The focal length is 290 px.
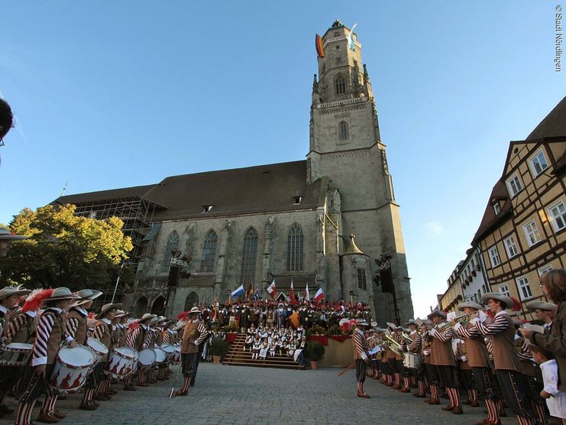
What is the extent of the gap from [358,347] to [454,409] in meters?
2.22

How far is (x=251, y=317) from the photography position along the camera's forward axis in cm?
1731

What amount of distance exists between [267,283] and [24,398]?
66.2 ft

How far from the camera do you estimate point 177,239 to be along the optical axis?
28516mm

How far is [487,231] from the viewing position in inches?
680

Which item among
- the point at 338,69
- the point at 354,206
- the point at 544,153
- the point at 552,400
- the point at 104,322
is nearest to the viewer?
the point at 552,400

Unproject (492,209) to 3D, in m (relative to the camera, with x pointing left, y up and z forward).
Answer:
(-13.14, 0.17, 18.28)

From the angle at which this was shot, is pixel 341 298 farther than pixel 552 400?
Yes

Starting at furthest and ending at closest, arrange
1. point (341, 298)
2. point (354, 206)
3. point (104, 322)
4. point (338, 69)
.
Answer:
point (338, 69), point (354, 206), point (341, 298), point (104, 322)

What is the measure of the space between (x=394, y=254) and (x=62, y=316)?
24326 mm

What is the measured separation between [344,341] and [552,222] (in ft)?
34.4

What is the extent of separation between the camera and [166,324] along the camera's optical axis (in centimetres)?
963

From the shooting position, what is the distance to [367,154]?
100ft

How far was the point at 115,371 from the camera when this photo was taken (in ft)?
18.8

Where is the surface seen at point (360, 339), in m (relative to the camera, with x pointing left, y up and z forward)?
(-1.96, -3.23, 7.40)

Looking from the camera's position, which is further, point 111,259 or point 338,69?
point 338,69

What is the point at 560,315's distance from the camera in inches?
111

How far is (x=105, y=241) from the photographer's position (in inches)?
877

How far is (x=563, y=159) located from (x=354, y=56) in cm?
3342

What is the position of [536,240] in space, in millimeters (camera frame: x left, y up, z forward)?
(-11634, -1279, 13359)

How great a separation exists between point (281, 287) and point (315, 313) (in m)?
7.13

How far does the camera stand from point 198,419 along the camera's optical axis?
4488mm

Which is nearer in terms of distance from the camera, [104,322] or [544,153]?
[104,322]
